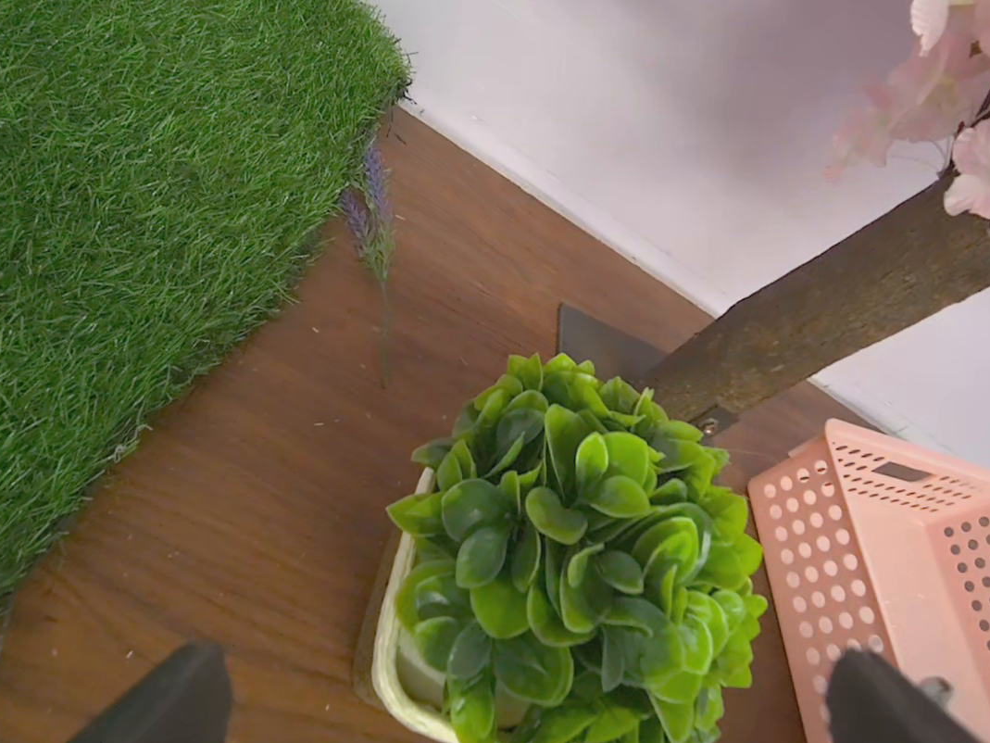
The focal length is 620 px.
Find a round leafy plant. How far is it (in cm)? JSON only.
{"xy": [580, 604], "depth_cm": 19.8}
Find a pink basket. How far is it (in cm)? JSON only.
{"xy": [907, 562], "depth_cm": 53.5}
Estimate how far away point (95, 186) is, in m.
0.323
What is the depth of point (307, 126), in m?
0.417
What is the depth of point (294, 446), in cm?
33.4
